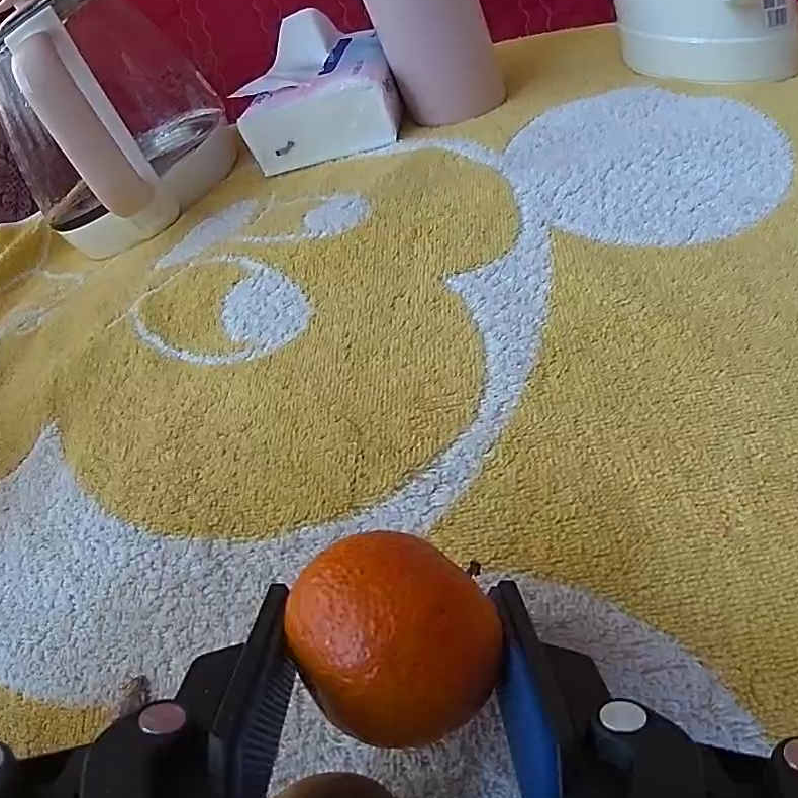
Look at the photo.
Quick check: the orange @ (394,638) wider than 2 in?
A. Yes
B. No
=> B
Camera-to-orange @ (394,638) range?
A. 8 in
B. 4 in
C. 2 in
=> B
